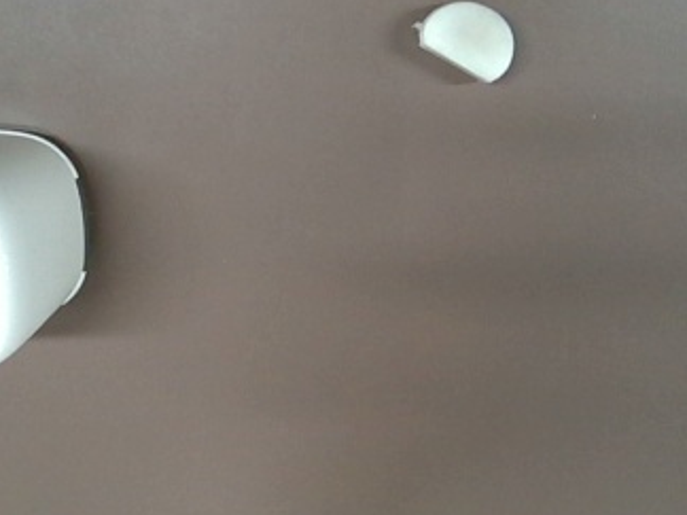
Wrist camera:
The distance from the camera to point (166, 265) comes out to 615 millimetres.
From the camera's viewpoint, the farther of point (471, 511) and point (30, 68) is point (471, 511).
Going straight from point (96, 244) to point (471, 511) covers 371 millimetres.
Seen from the camera, point (410, 143) lies at a depth of 601 millimetres.
The camera sees point (96, 244) at a depth of 608 millimetres.
The segment joining point (488, 153) and point (410, 143) has a length of 58 millimetres.
A straight line from point (166, 265) to point (15, 477) would be 224 millimetres long.
The camera sees point (488, 153) at a depth of 605 millimetres.
